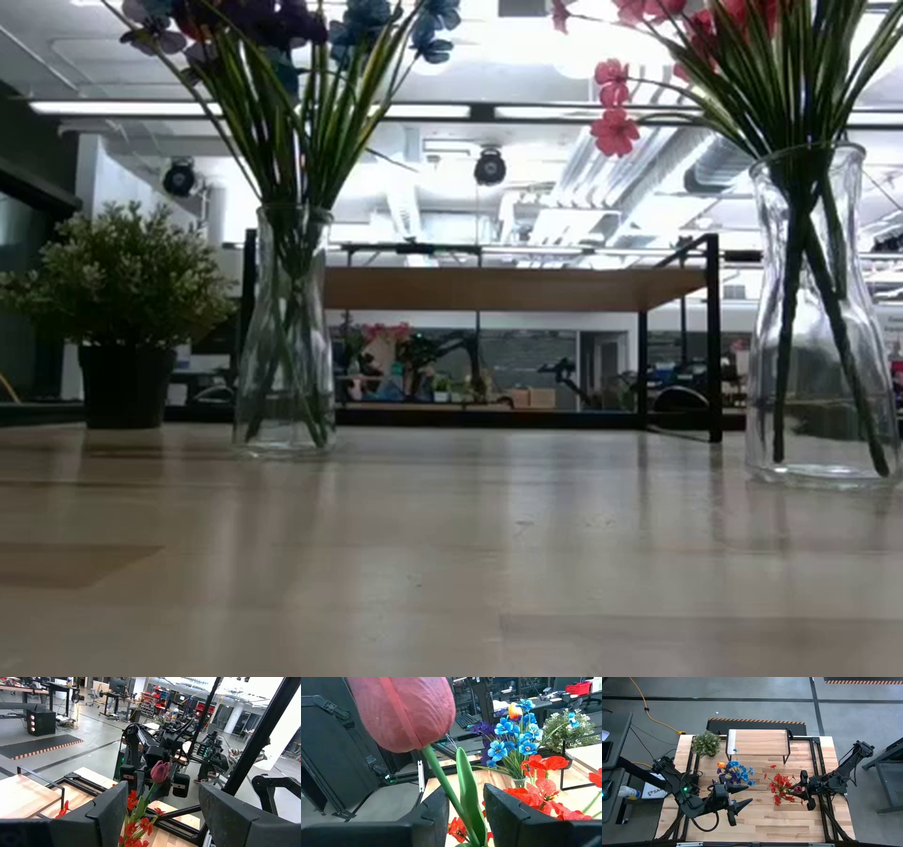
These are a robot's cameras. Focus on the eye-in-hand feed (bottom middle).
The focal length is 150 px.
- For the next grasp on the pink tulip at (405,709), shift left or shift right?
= left
